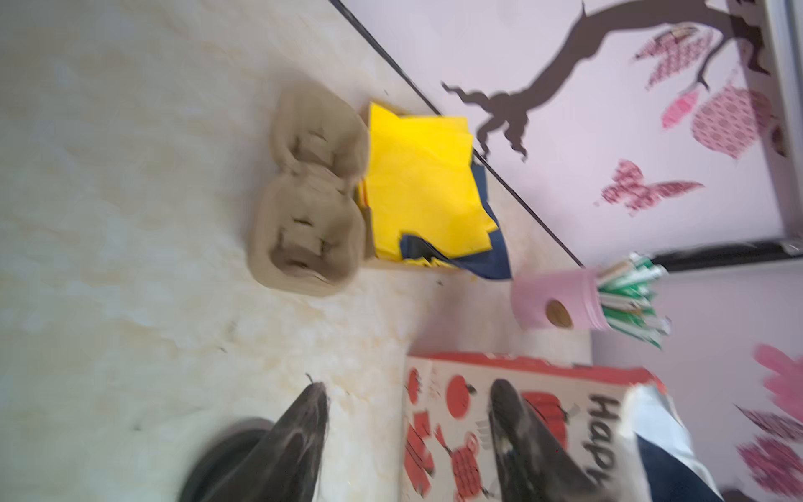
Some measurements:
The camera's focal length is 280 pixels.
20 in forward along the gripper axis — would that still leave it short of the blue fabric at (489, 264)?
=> no
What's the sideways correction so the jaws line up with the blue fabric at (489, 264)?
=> 5.1 in to the right
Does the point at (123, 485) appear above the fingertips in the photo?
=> no
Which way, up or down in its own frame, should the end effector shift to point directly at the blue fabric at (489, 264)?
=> down
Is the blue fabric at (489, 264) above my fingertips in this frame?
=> yes
